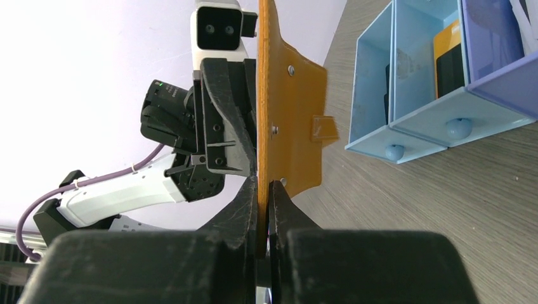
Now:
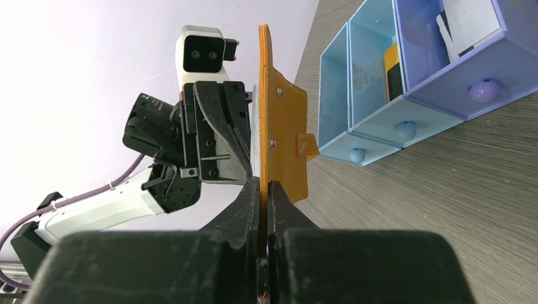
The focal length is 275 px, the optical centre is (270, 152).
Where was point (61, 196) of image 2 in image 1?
[83, 175]
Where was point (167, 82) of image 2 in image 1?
[190, 63]
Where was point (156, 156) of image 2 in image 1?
[175, 145]
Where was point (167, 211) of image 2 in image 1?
[188, 200]
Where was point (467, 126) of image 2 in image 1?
[537, 127]
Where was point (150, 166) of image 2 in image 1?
[173, 152]
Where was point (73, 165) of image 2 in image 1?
[96, 144]
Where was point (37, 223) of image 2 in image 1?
[59, 201]
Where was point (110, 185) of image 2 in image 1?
[133, 168]
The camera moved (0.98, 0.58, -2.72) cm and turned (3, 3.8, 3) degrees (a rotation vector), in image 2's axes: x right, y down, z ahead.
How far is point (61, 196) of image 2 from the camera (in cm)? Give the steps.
In image 1: (83, 175)
Lens distortion: small
With the camera's turn undone = (83, 175) rotated by (-3, -3.8, -3) degrees = (56, 202)
Shift in y = 202 - 196 = 6 px, too small to triangulate
Depth ≈ 43.9 cm
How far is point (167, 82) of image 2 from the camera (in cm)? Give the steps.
In image 1: (190, 63)
Lens distortion: small
With the camera's turn undone = (190, 63) rotated by (-3, -3.8, -3) degrees = (167, 82)
Shift in x = 167 - 167 = 0 px, too small to triangulate
Depth ≈ 71.5 cm
